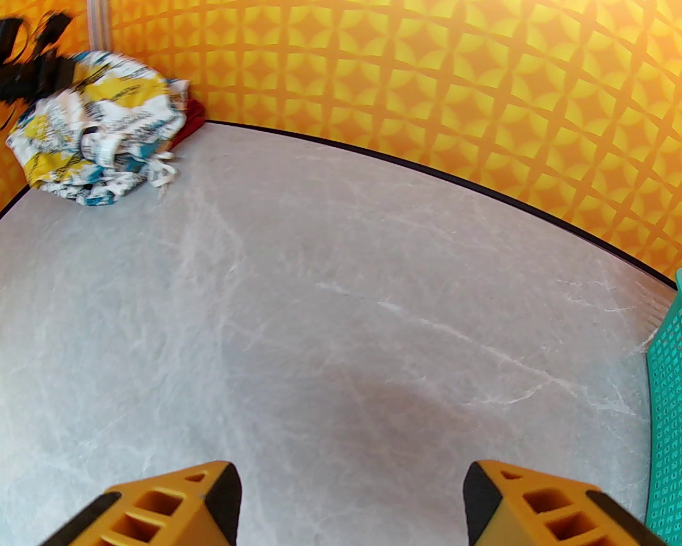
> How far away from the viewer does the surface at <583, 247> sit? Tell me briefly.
The surface at <583, 247> appears at a camera distance of 39.7 centimetres.
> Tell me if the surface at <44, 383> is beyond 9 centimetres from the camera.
yes
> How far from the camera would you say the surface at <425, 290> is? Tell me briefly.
In this image, the depth of the surface at <425, 290> is roughly 33.1 centimetres.
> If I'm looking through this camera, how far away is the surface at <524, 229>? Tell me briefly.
In this image, the depth of the surface at <524, 229> is roughly 40.4 centimetres.
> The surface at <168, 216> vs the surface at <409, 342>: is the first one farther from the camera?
yes
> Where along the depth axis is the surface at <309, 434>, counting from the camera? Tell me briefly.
From the lens, the surface at <309, 434> is about 23.7 centimetres away.
